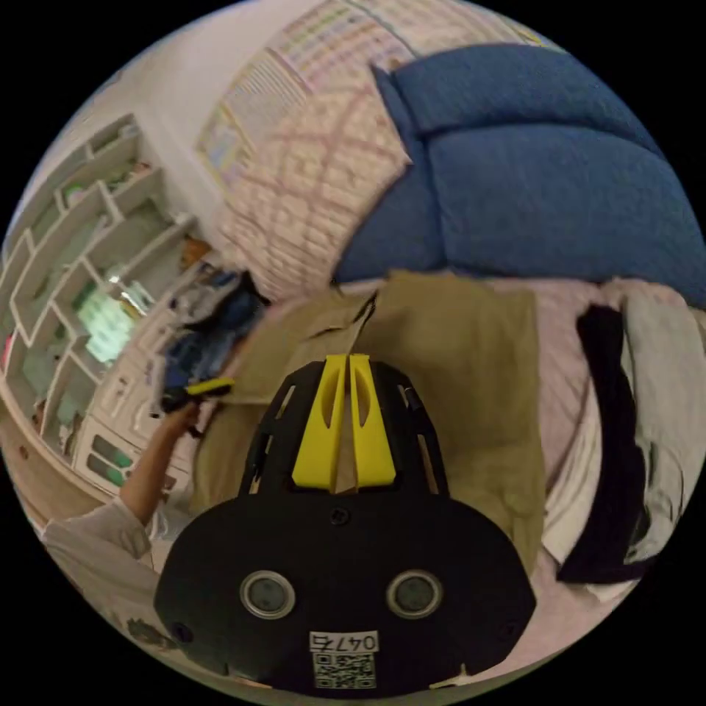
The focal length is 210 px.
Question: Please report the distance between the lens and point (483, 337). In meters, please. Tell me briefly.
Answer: Along the camera's viewing axis, point (483, 337) is 0.415 meters out.

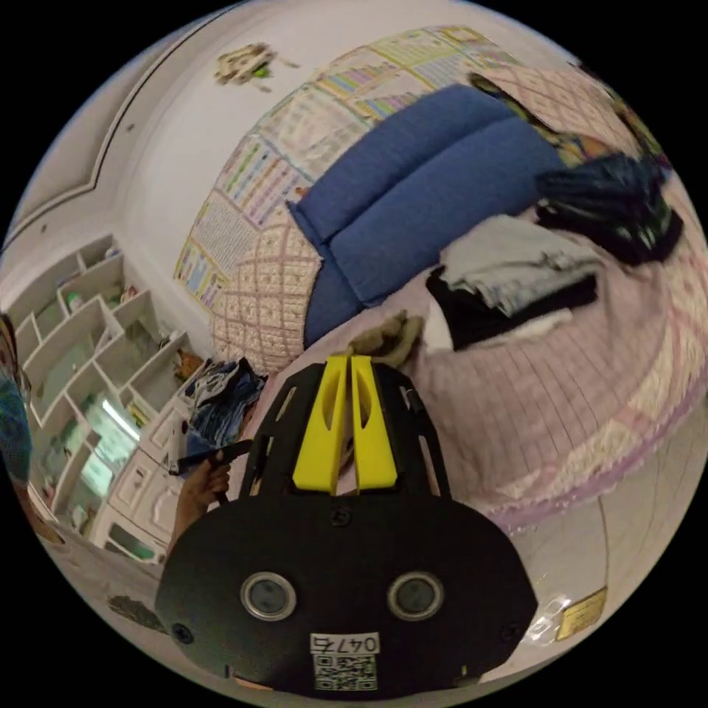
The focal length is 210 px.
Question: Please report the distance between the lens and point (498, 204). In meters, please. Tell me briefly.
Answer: Along the camera's viewing axis, point (498, 204) is 0.693 meters out.

